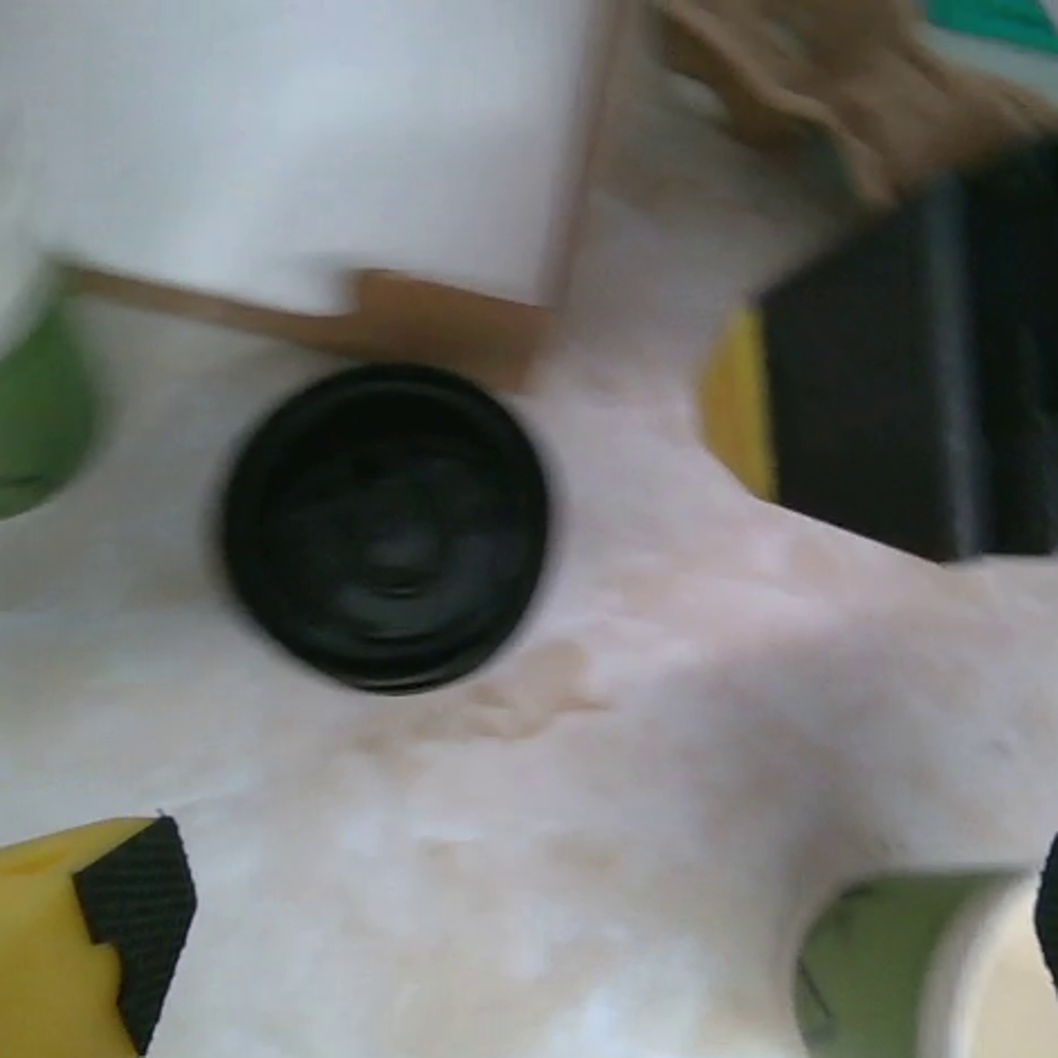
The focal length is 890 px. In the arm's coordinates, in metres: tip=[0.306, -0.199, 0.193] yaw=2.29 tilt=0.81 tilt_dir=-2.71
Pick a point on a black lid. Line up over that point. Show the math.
Black lid: pixel (385, 504)
Where the gripper would land: (440, 846)
Gap right in the image ≈ -0.024 m
Gap up in the image ≈ 0.095 m
Image right, in the arm's axes = (cos(yaw), sin(yaw)) = (cos(2.29), sin(2.29)) = (-0.659, 0.752)
Image up, in the arm's axes = (-sin(yaw), cos(yaw)) = (-0.752, -0.659)
Move = gap right × image right + gap up × image up = -0.024 × (-0.659, 0.752) + 0.095 × (-0.752, -0.659) = (-0.056, -0.081) m
Goal = tip + move = (0.306, -0.199) + (-0.056, -0.081) = (0.250, -0.280) m
Distance to move = √((-0.056)² + (-0.081)²) = 0.098 m
Already lined up (within 0.02 m)? 0.098 ≥ 0.02, so no
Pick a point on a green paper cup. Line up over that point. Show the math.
Green paper cup: pixel (924, 982)
Where the gripper would land: (440, 846)
Gap right in the image ≈ 0.095 m
Gap up in the image ≈ -0.027 m
Image right, in the arm's axes = (cos(yaw), sin(yaw)) = (cos(2.29), sin(2.29)) = (-0.659, 0.752)
Image up, in the arm's axes = (-sin(yaw), cos(yaw)) = (-0.752, -0.659)
Move = gap right × image right + gap up × image up = 0.095 × (-0.659, 0.752) + (-0.027) × (-0.752, -0.659) = (-0.042, 0.089) m
Goal = tip + move = (0.306, -0.199) + (-0.042, 0.089) = (0.264, -0.110) m
Distance to move = √((-0.042)² + 0.089²) = 0.098 m
Already lined up (within 0.02 m)? 0.098 ≥ 0.02, so no
